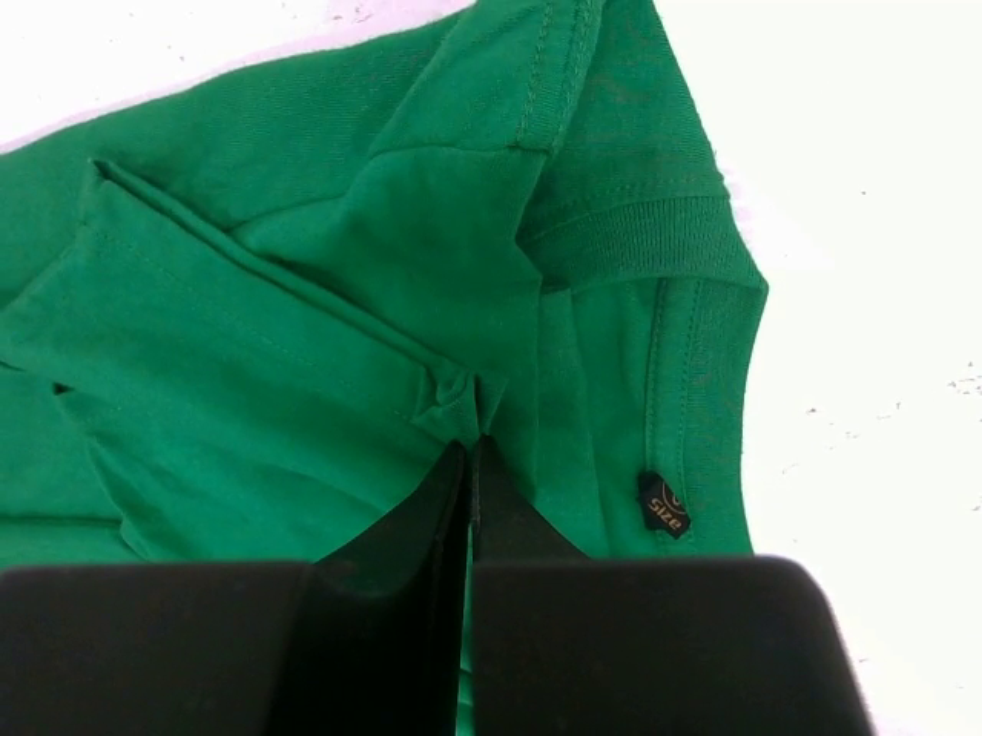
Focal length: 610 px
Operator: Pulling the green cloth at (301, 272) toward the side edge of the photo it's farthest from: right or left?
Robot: right
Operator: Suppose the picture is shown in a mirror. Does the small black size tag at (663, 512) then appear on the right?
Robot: no
